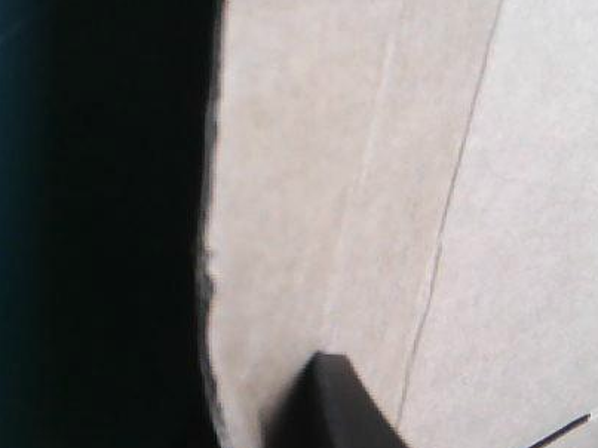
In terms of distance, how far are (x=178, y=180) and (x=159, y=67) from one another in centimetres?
1.7

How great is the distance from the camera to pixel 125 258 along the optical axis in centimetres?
10.7

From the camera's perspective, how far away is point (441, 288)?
159 mm

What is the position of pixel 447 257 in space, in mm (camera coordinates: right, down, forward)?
(31, 7, 155)

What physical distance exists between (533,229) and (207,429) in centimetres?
10.9

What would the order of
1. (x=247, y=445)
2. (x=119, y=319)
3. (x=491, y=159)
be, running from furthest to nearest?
(x=491, y=159) > (x=119, y=319) > (x=247, y=445)

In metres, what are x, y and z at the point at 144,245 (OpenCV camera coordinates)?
(-0.023, 0.003, 0.108)

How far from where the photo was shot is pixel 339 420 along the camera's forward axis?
94 mm

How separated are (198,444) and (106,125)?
4.3 centimetres

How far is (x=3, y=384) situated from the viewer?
0.339 ft

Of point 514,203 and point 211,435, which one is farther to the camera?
point 514,203

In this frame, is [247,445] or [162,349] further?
[162,349]

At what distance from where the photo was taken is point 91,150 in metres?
0.097

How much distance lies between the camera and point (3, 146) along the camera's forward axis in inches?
3.53

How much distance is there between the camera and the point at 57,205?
0.319 feet

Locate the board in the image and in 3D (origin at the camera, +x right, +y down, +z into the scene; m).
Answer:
(549, 123), at (0.053, -0.021, 0.159)

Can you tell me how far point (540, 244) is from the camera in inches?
7.13

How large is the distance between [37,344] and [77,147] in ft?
0.098
